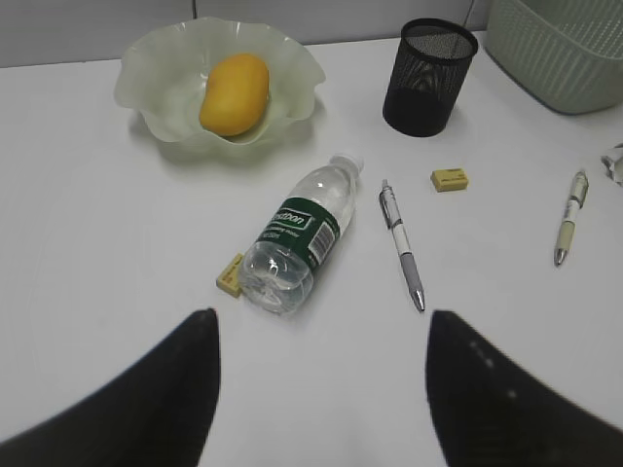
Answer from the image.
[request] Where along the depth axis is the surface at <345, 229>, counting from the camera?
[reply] I'd say 41.8 centimeters.
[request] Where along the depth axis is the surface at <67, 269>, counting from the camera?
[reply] I'd say 40.1 centimeters.
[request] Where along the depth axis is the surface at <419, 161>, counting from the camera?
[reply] I'd say 52.8 centimeters.
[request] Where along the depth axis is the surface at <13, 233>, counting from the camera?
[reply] I'd say 41.9 centimeters.
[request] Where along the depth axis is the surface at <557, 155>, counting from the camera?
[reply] I'd say 55.6 centimeters.
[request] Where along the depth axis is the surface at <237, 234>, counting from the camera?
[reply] I'd say 43.9 centimeters.
